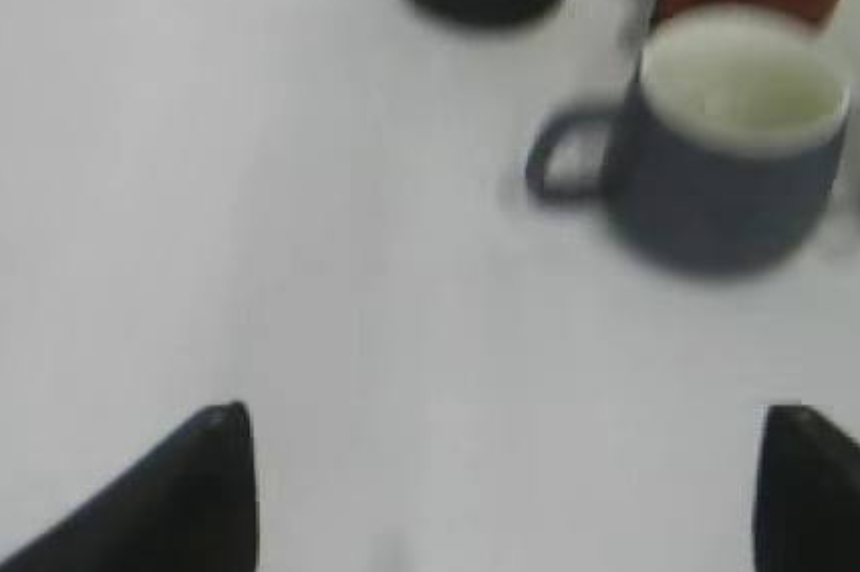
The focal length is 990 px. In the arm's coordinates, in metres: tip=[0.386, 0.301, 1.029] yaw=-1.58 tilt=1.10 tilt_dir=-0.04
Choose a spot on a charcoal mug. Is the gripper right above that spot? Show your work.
Charcoal mug: at (732, 144)
Going straight down, the gripper lands: below the picture
Offset right in the picture ≈ 0.092 m
Offset up in the picture ≈ 0.189 m
Picture right, in the arm's axes = (cos(yaw), sin(yaw)) = (cos(-1.58), sin(-1.58)) = (-0.009, -1.000)
Picture up, in the arm's axes = (-sin(yaw), cos(yaw)) = (1.000, -0.009)
Move = offset right × picture right + offset up × picture up = 0.092 × (-0.009, -1.000) + 0.189 × (1.000, -0.009) = (0.188, -0.094) m
Target = tip + move = (0.386, 0.301) + (0.188, -0.094) = (0.574, 0.207) m
Distance to move = √(0.188² + (-0.094)²) = 0.210 m
Lined up (within 0.02 m)? 0.210 ≥ 0.02, so no
